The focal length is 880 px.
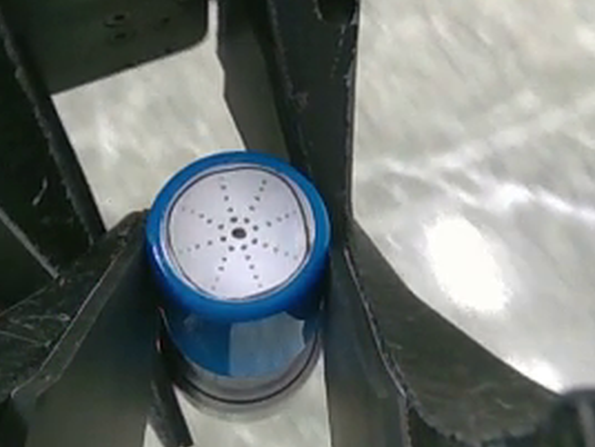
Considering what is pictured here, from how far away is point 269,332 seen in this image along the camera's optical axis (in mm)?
94

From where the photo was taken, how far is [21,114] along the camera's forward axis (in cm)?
12.9

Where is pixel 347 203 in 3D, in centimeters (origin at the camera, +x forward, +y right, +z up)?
(15.7, 0.9, 0.4)

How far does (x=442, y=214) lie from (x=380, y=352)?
318 millimetres

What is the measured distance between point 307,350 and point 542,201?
30.2cm

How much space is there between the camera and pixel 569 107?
0.377 metres

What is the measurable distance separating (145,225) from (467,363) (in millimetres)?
62

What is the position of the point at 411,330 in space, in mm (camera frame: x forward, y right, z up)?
(96, 12, -11)

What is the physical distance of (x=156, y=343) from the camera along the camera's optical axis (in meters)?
0.091

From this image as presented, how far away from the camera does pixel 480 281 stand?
382mm

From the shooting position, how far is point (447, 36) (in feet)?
1.397

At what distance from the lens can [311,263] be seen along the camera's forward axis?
0.125 m

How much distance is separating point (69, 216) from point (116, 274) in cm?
3.3

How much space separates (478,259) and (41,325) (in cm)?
30.8

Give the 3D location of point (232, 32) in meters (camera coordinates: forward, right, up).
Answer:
(0.164, -0.013, 0.037)

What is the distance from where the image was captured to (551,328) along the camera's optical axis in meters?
0.358

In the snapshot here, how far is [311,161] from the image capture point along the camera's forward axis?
15.1 centimetres
